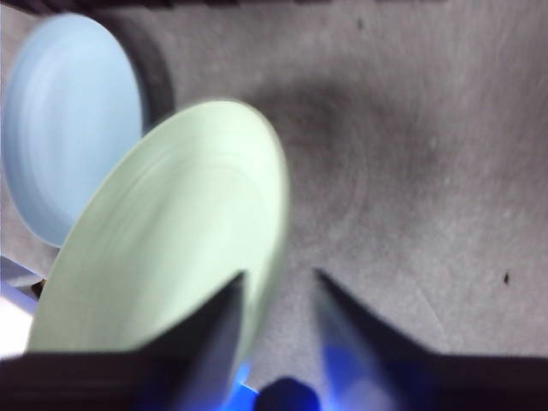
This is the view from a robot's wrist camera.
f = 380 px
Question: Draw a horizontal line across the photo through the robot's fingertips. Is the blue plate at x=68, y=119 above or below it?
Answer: above

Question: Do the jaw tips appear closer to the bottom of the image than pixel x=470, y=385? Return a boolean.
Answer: false

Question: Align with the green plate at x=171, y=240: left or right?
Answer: left

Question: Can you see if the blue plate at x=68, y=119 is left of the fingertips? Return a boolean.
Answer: true

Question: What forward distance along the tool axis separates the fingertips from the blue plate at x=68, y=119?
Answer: around 27.1 centimetres

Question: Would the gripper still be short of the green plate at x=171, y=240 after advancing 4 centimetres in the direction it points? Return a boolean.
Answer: true

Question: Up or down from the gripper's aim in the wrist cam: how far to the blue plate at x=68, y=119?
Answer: 1.4 centimetres up

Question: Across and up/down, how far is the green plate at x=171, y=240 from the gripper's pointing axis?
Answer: 6.5 centimetres left; 2.9 centimetres down

